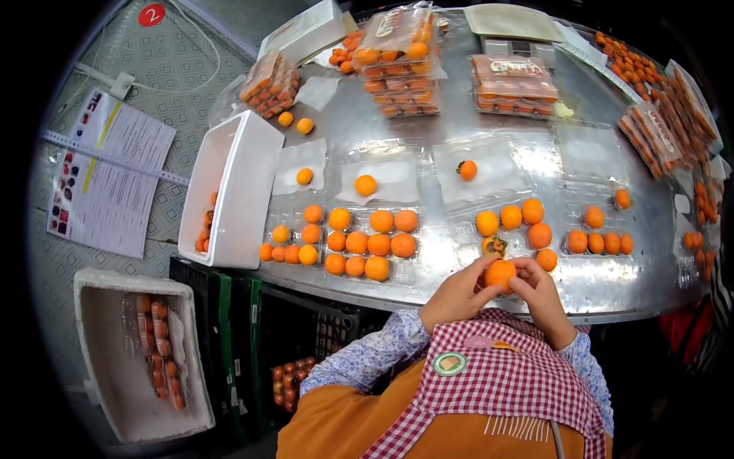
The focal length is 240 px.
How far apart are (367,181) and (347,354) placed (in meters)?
0.371

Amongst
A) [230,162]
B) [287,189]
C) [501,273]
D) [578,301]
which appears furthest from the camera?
[287,189]

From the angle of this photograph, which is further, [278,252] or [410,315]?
[278,252]

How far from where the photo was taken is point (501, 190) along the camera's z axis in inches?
18.18

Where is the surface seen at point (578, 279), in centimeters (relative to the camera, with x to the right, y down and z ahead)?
(43.5, 10.5, 37.9)

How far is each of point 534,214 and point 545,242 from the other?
0.062m

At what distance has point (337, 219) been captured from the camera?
543mm

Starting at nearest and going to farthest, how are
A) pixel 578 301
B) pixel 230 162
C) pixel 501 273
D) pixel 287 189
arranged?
pixel 501 273 → pixel 578 301 → pixel 230 162 → pixel 287 189

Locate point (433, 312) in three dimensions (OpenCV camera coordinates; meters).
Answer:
(0.071, 0.114, 0.315)

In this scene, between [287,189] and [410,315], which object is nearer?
[410,315]

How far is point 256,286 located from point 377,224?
0.411 metres

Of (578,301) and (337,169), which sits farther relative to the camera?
(337,169)

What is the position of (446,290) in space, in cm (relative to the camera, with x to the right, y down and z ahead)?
(9.3, 8.4, 32.5)

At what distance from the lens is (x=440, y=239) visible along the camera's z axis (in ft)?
1.659

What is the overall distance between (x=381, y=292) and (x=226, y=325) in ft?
1.448

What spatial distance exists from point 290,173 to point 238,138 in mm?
205

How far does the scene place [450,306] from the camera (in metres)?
0.308

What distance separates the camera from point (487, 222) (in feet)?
1.410

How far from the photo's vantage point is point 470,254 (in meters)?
0.476

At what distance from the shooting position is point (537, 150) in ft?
1.489

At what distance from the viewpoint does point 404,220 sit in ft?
1.655

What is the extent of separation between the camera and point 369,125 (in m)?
0.622

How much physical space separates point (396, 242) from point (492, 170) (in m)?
0.275
